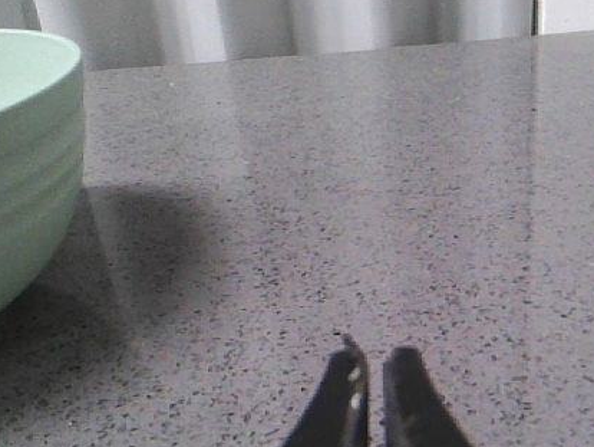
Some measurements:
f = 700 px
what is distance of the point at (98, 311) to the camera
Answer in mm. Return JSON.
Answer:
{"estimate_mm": 295}
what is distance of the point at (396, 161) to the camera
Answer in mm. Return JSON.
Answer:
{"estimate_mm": 401}
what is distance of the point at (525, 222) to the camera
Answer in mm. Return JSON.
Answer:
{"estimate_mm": 320}
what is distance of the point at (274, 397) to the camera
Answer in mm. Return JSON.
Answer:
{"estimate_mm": 235}
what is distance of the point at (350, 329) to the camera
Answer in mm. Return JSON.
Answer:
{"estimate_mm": 263}
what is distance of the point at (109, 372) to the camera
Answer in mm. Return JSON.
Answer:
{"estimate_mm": 259}
